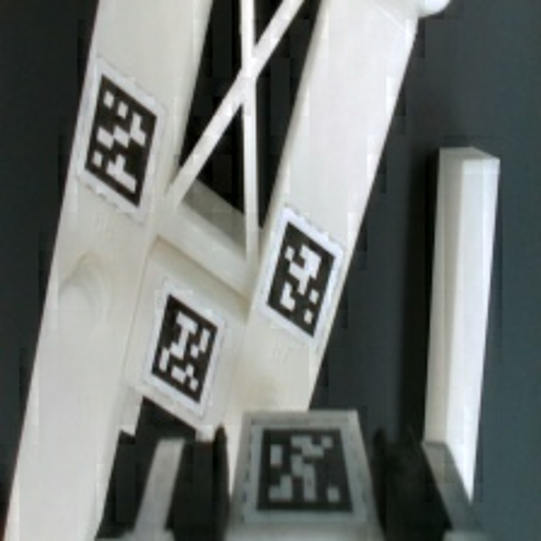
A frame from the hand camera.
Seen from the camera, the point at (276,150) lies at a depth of 23.8 cm.
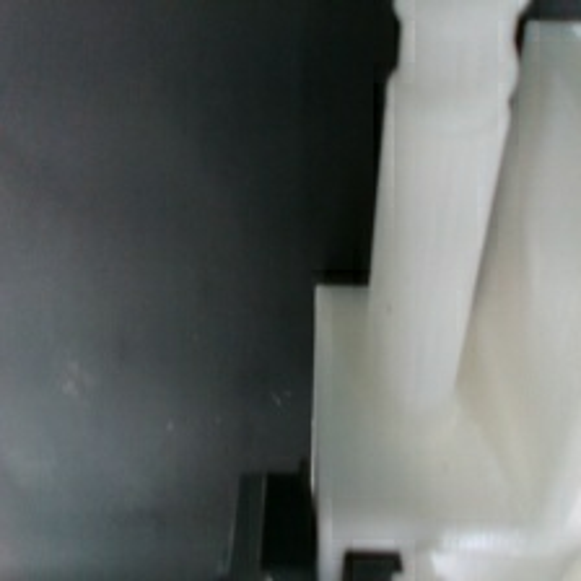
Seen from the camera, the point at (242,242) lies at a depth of 8.3 cm.
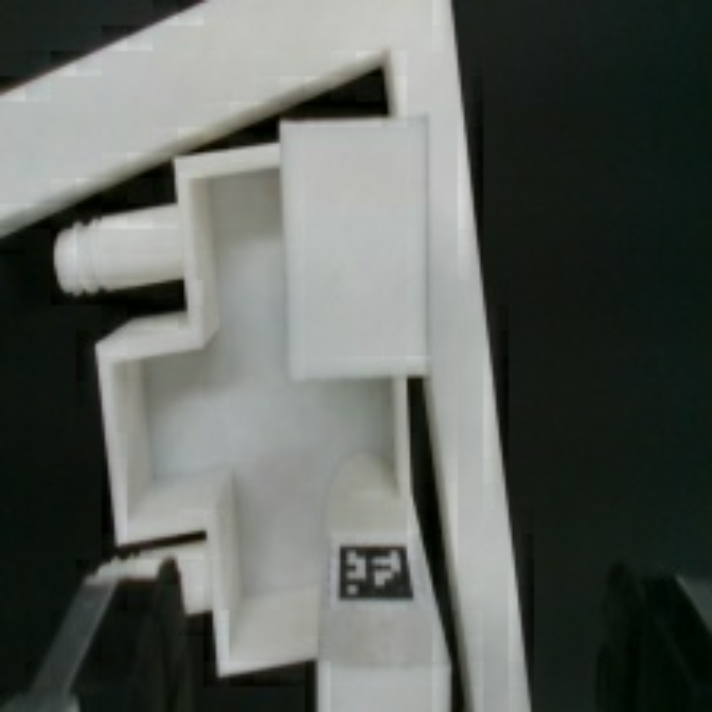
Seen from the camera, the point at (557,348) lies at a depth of 19.7 cm.
